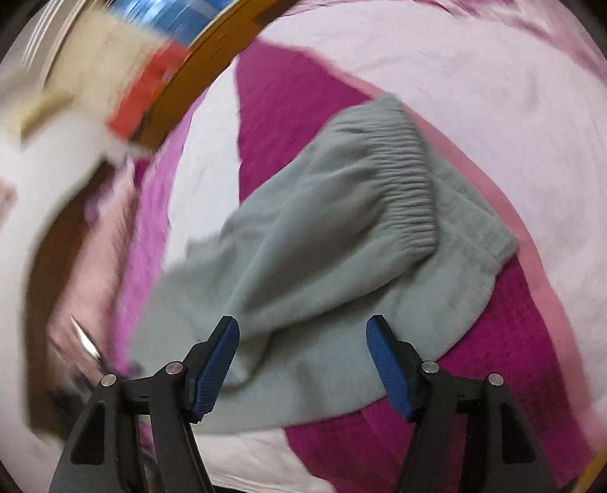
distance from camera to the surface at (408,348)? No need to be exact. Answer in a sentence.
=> The distance between the lens and the surface at (408,348) is 82 mm.
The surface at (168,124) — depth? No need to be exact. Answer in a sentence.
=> The range from the camera to the surface at (168,124) is 1904 mm.
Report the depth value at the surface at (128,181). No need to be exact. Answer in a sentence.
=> The surface at (128,181) appears at a camera distance of 1374 mm.
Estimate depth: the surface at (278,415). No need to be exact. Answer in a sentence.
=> In this image, the depth of the surface at (278,415) is roughly 136 mm.
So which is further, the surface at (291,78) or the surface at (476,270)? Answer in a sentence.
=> When the surface at (291,78) and the surface at (476,270) are compared by camera distance, the farther is the surface at (291,78).
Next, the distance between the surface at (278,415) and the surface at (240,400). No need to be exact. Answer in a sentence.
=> A string stretched from the surface at (278,415) to the surface at (240,400) would measure 44 mm.
